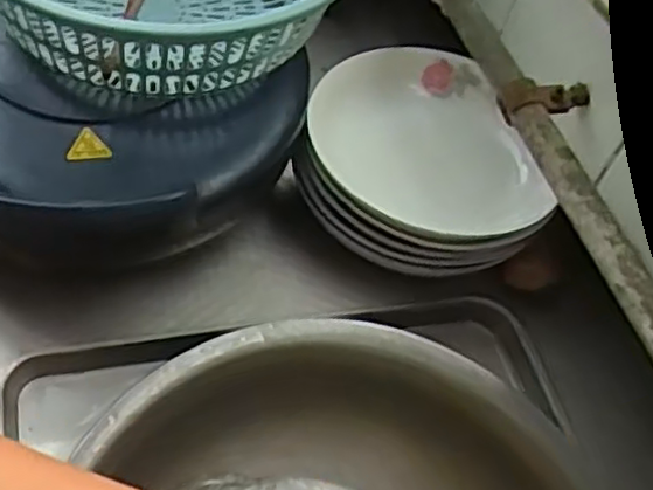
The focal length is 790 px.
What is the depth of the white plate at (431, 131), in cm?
60.4
